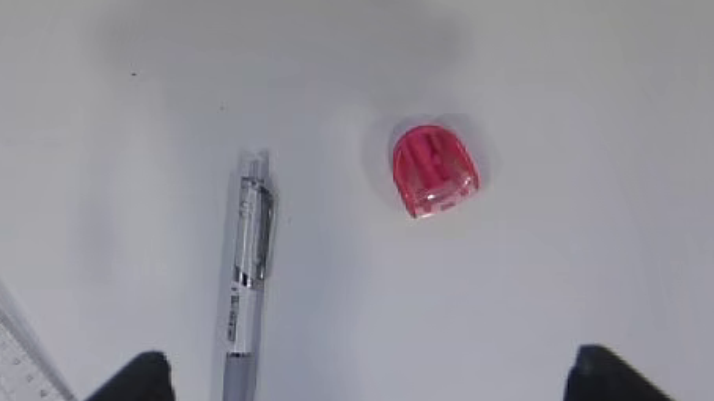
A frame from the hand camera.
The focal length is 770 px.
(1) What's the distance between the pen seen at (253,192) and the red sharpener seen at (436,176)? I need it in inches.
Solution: 3.4
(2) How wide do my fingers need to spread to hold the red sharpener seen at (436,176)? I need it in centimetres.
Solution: 3.6
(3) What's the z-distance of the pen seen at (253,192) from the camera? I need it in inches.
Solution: 14.5
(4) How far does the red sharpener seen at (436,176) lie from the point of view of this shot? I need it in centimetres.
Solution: 35.8
